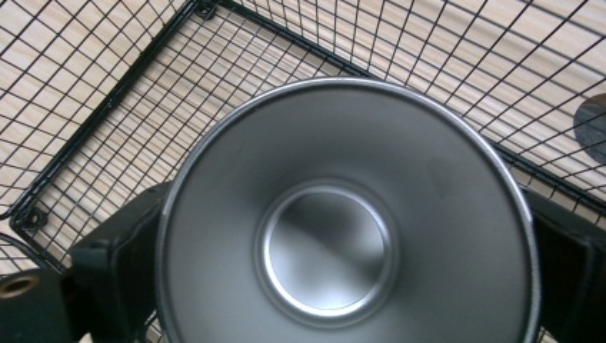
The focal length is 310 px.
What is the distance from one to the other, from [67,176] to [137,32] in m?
0.11

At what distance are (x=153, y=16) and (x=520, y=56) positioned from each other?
0.827 ft

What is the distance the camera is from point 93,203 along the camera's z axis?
19.2 cm

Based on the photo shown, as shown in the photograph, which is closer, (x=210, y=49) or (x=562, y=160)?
(x=562, y=160)

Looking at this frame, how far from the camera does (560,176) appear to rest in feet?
0.58

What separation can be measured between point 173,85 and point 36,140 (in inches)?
3.84

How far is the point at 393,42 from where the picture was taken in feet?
0.66

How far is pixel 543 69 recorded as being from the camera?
193mm

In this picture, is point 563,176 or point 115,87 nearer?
point 563,176

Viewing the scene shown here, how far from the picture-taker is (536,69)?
0.637 feet

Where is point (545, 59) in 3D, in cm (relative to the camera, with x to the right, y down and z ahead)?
(15.3, -7.1, 19.5)

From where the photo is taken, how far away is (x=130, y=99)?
20.8 cm

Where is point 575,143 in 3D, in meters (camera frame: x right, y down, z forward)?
(0.161, -0.016, 0.182)

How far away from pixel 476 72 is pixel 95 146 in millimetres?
249

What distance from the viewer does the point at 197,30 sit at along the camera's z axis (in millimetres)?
217

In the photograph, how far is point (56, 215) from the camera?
19.1 centimetres

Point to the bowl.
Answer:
(342, 236)
